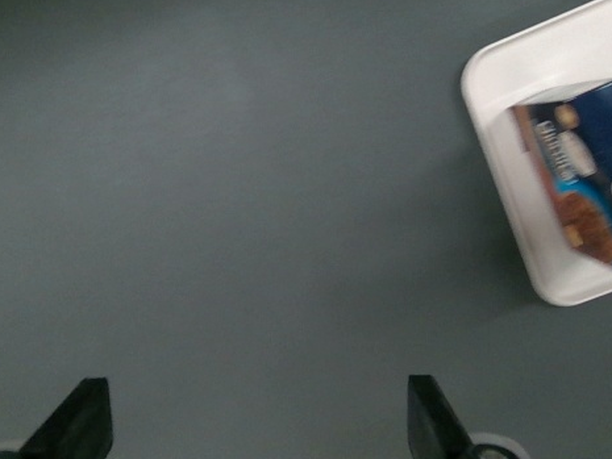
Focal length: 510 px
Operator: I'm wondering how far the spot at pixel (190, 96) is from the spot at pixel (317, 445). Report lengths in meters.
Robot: 0.371 meters
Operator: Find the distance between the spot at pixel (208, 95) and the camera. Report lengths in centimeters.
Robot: 46.0 centimeters
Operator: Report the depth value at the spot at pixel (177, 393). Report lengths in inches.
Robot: 20.7 inches
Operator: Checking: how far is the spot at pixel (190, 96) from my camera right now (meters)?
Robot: 0.461 meters
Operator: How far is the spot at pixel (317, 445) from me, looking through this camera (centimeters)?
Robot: 53.3 centimeters
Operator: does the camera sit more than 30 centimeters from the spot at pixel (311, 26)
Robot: yep
